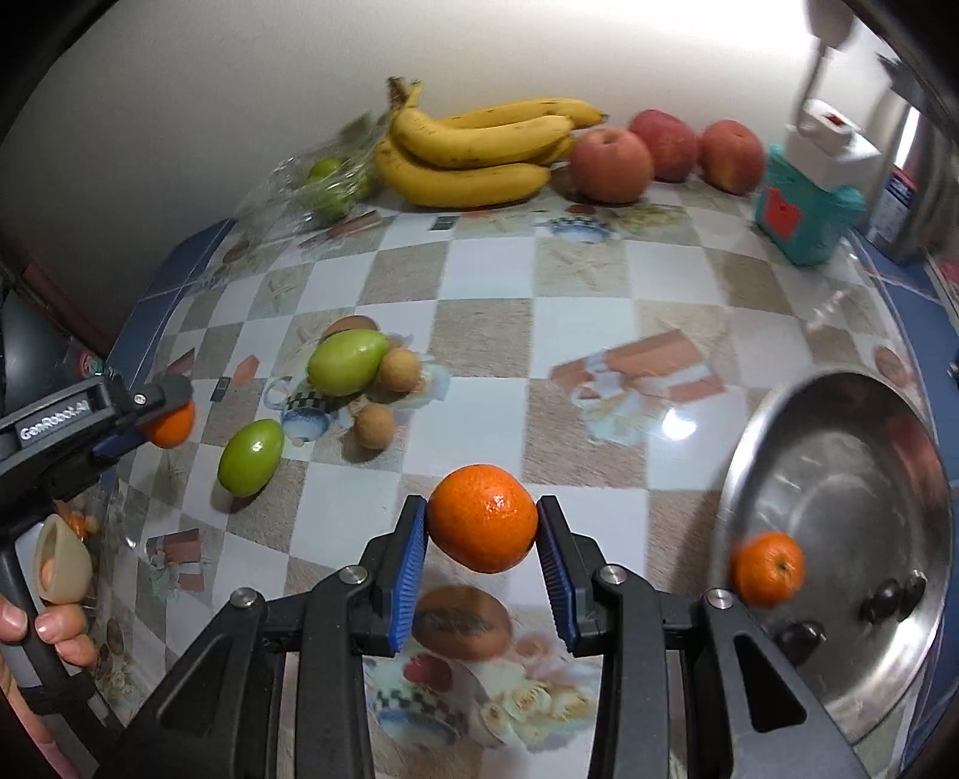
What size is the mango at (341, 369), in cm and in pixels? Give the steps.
True span: about 4.5 cm
Edges: (329, 395), (361, 329)
Span in the image = sqrt((361 - 329)^2 + (395 - 329)^2) = 73 px
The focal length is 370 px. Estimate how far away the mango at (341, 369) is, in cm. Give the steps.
Depth = focal length * true span / span in the image = 370 * 4.5 / 73 = 22.8 cm
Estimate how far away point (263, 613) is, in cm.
6.1
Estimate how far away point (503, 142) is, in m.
0.246
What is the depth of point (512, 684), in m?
0.145
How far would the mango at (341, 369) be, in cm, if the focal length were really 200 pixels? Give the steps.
Depth = focal length * true span / span in the image = 200 * 4.5 / 73 = 12.3 cm
